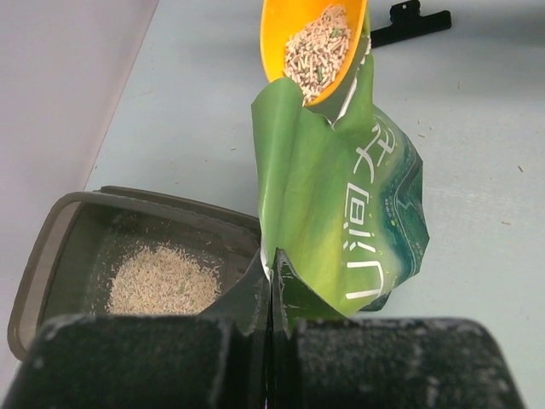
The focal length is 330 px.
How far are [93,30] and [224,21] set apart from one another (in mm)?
211

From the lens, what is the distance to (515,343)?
31.6 cm

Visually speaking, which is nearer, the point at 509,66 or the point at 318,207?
the point at 318,207

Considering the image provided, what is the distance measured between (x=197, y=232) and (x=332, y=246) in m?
0.295

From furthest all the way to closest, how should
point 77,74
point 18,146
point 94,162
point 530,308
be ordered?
1. point 94,162
2. point 77,74
3. point 18,146
4. point 530,308

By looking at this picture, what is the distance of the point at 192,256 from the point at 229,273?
0.063 metres

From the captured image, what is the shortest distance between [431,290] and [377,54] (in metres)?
0.305

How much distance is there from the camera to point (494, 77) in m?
0.380

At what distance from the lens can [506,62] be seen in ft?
1.244

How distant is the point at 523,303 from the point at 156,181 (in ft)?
1.607

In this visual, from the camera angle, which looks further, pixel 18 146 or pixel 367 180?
pixel 18 146

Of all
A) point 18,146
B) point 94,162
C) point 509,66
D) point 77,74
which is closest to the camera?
point 509,66

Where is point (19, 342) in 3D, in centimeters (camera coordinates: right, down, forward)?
(-29.9, 15.7, 38.5)

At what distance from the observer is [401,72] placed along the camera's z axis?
421 millimetres

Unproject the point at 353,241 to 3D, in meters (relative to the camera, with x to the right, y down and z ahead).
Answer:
(0.049, 0.022, 0.210)

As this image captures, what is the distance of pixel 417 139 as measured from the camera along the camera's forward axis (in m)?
0.395

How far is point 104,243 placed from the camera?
49.5 cm

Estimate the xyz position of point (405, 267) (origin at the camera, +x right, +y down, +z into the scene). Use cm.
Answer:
(10.3, 4.8, 26.3)

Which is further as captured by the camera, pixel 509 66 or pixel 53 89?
pixel 53 89

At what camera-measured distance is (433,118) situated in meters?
0.394

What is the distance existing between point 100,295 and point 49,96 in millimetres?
308

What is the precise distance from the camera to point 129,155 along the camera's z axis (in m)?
0.554

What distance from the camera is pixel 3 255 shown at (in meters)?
0.494
